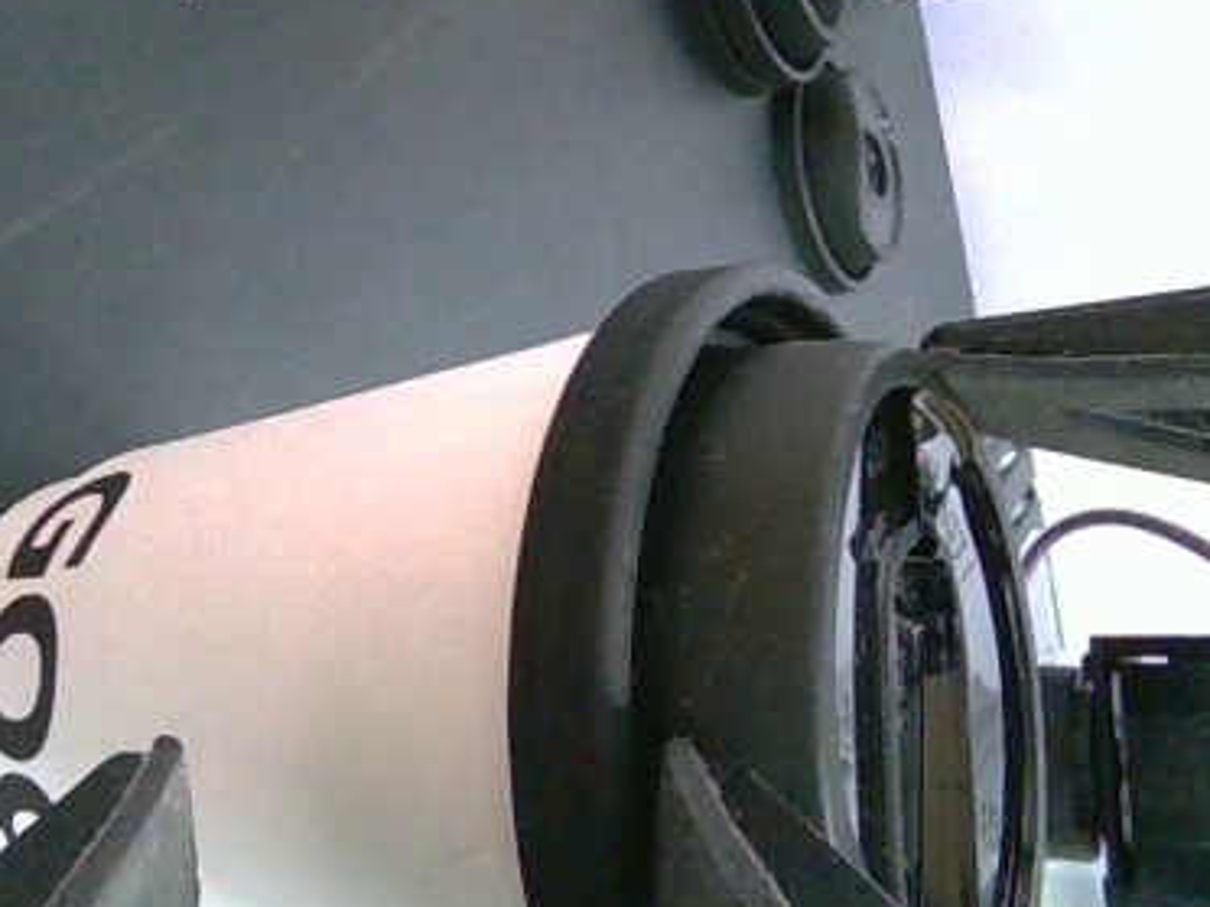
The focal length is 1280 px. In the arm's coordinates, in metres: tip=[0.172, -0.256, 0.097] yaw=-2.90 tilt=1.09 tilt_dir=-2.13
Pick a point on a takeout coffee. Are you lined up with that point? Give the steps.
Takeout coffee: pixel (317, 700)
Spot straight below the gripper: (427, 822)
Error right in the picture ≈ 0.007 m (as if seen from straight overhead; perspective puts the point's pixel left of the landing spot)
Error up in the picture ≈ 0.009 m
Picture right, in the arm's axes = (cos(yaw), sin(yaw)) = (cos(-2.90), sin(-2.90)) = (-0.971, -0.239)
Picture up, in the arm's axes = (-sin(yaw), cos(yaw)) = (0.239, -0.971)
Move = error right × picture right + error up × picture up = 0.007 × (-0.971, -0.239) + 0.009 × (0.239, -0.971) = (-0.005, -0.010) m
Target = tip + move = (0.172, -0.256) + (-0.005, -0.010) = (0.167, -0.266) m
Length of the move = √((-0.005)² + (-0.010)²) = 0.011 m
Lined up (within 0.02 m)? 0.011 < 0.02, so yes
